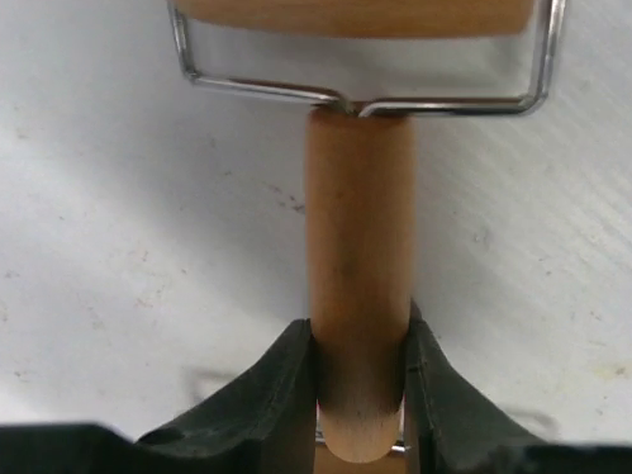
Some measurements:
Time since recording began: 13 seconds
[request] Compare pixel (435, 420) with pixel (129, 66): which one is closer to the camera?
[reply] Going with pixel (435, 420).
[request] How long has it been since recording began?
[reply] 13 seconds
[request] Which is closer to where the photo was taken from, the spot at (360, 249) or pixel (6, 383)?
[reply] It's the spot at (360, 249).
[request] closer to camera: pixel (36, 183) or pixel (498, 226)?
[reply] That's pixel (498, 226).
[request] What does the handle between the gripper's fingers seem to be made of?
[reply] Wood
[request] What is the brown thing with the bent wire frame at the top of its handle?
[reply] A wooden hand roller
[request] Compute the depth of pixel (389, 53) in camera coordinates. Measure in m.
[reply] Pixel (389, 53) sits about 0.113m away.
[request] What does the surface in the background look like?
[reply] Pale grey, with scuffs and specks
